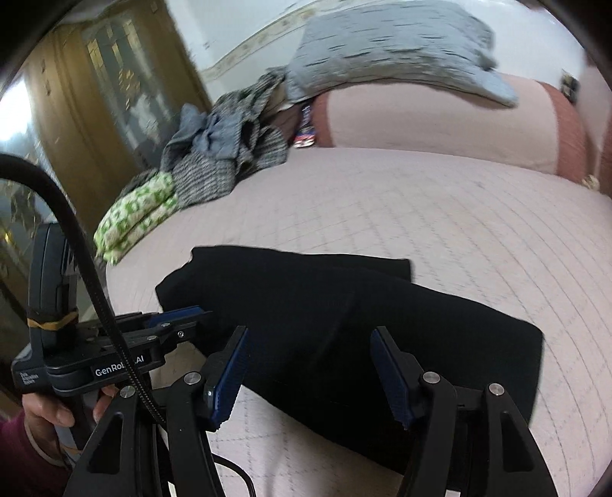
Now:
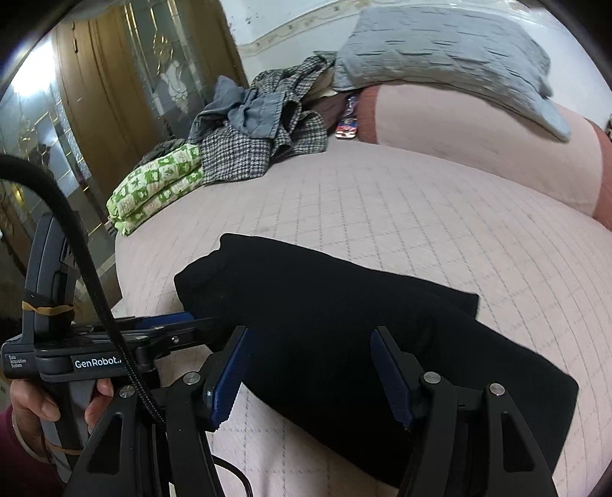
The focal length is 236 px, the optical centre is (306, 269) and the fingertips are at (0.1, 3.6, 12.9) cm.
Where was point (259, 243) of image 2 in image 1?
[225, 251]
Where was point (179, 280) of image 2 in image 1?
[160, 291]
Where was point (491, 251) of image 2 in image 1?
[435, 223]
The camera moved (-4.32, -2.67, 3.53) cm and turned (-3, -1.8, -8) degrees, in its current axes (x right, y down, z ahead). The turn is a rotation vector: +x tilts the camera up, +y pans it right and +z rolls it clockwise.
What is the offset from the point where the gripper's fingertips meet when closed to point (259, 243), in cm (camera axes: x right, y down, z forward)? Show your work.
Match in image 1: (225, 251)
Lens distortion: too large to triangulate
Depth ~ 26.3 cm
Right of the camera = (x - centre x) * depth / focal length = (259 - 306) * 26.3 / 236 = -5.2 cm
Down from the camera = (y - centre y) * depth / focal length = (243 - 269) * 26.3 / 236 = -2.9 cm
From the fingertips = (right, down, depth) - fingertips = (-5.2, -2.9, 26.3) - (0.1, 3.6, 12.9) = (-5.3, -6.5, 13.4) cm
Between the fingers? no
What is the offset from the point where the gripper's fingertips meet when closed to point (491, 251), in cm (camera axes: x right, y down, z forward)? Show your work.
Match in image 1: (435, 223)
Lens distortion: too large to triangulate
Depth ~ 22.1 cm
Right of the camera ~ 22.5 cm
Down from the camera ~ -2.2 cm
From the fingertips = (right, down, depth) - fingertips = (22.5, -2.2, 22.1) - (0.1, 3.6, 12.9) = (22.4, -5.8, 9.2) cm
Between the fingers? no
